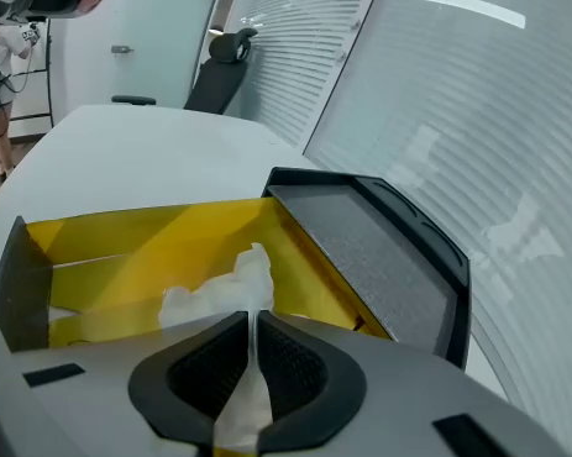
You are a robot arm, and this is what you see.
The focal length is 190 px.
Going straight from the point at [132, 93] to the white crumpled paper at [216, 294] covers 2212 millimeters.
In this photo, of the white crumpled paper at [216, 294] and the point at [132, 93], the more distant one is the point at [132, 93].
Of the point at [283, 90] and the point at [177, 52], the more remote from the camera is the point at [177, 52].
The point at [216, 187] sits 250 millimeters from the camera.
The camera is separated from the point at [377, 235] by 188 millimeters.
From the lens, the point at [405, 169] is about 325 millimeters away.
The range from the camera to the point at [130, 189] is 179 millimeters.
